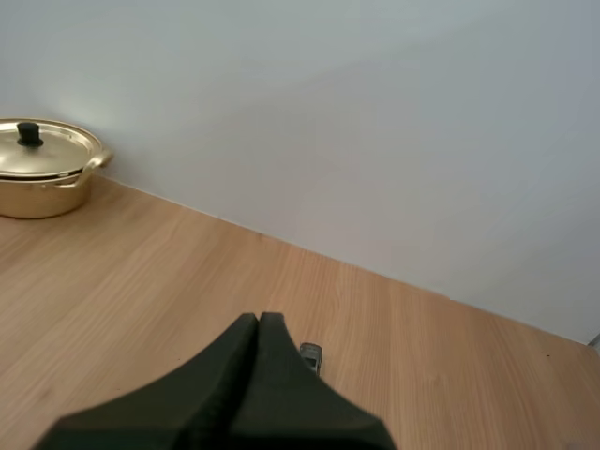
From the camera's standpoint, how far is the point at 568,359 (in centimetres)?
51.8

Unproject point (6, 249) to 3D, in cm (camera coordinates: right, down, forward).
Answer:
(-34.5, 2.5, 41.9)

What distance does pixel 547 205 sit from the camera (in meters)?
0.462

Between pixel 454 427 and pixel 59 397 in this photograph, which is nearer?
pixel 59 397

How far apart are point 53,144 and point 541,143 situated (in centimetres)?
62.0

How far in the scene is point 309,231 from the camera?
0.555m

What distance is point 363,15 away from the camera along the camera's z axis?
0.398 m

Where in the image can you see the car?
(311,356)

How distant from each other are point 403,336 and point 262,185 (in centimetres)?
28.5

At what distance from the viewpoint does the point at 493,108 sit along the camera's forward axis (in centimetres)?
41.8

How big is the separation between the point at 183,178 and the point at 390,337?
0.377m

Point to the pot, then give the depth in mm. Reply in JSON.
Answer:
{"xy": [42, 177], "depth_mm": 432}

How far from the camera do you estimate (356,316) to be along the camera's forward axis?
0.479m

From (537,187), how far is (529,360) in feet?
0.778

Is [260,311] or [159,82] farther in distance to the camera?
[159,82]

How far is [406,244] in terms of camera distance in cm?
53.2

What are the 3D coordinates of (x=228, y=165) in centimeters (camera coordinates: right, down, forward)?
(-10.7, -9.2, 52.7)

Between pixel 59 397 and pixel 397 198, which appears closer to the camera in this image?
pixel 59 397

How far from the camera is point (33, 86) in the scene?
533mm
